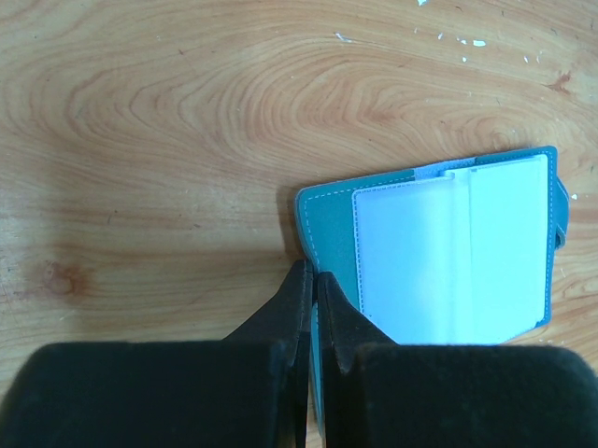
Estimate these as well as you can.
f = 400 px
Query: How far is pixel column 403, row 241 from me, looking through this camera? Roughly is fine. Say it as you would aloud.
Result: One hundred sixty-seven millimetres
Query: Please tell me the depth of pixel column 99, row 215 as seen from the camera. Roughly is fine. Say it as you would aloud.
Result: One hundred twenty millimetres
Query: How far from the camera would you say pixel column 287, row 186 is? Roughly is fine. Say it as you would aloud.
Result: One hundred forty-eight millimetres
Query: which is nearer, pixel column 191, row 181 or pixel column 428, row 108
Result: Pixel column 191, row 181
